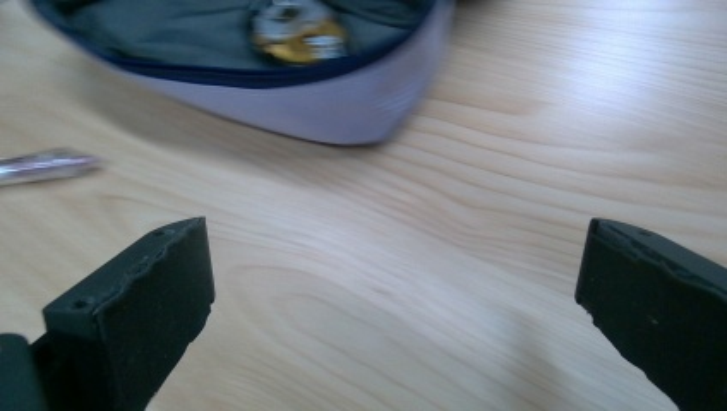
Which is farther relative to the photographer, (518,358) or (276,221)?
(276,221)

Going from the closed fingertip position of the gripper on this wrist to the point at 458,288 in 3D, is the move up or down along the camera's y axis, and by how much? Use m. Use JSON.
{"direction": "down", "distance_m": 0.022}

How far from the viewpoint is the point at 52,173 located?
167 mm

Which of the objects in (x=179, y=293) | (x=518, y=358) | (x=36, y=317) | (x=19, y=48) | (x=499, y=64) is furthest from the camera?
(x=19, y=48)

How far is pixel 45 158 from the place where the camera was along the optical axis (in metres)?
0.168

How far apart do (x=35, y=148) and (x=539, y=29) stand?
26.6 cm

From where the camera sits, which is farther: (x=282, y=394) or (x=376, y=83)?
(x=376, y=83)

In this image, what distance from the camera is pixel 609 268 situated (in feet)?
0.245

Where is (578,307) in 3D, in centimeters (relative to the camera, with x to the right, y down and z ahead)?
(6.9, 3.3, 11.8)

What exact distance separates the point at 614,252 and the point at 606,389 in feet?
0.186

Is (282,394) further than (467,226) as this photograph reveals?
No

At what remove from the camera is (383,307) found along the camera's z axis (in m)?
0.124

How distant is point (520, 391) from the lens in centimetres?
10.7

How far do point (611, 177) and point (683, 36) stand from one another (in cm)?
9.9

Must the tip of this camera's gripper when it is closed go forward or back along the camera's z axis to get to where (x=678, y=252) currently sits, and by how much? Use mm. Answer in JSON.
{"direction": "back", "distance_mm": 46}

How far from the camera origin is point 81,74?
0.218 m

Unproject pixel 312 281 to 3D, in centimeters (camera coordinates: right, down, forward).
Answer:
(-1.8, 2.7, 13.1)

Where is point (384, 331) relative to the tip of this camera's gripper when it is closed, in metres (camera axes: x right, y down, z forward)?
(-0.002, 0.034, 0.007)

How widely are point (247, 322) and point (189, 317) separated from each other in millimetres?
54

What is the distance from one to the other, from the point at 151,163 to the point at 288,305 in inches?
3.96

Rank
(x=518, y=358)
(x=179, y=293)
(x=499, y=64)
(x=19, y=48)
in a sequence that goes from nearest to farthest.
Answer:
1. (x=179, y=293)
2. (x=518, y=358)
3. (x=499, y=64)
4. (x=19, y=48)

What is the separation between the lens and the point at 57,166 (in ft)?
0.547

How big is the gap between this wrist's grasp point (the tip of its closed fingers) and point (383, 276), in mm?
25

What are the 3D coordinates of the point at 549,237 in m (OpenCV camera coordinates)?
(0.066, 0.011, 0.132)

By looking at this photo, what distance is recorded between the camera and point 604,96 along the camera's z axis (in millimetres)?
164

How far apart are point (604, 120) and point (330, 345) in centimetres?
14.4

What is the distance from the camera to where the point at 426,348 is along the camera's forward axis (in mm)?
116
